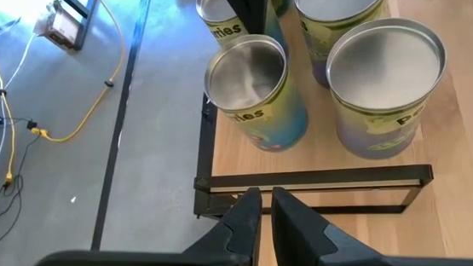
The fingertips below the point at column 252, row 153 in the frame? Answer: yes
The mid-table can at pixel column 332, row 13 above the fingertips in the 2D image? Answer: yes
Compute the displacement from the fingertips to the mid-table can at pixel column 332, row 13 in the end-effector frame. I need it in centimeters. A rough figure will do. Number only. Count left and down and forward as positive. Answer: [-6, -8, 13]
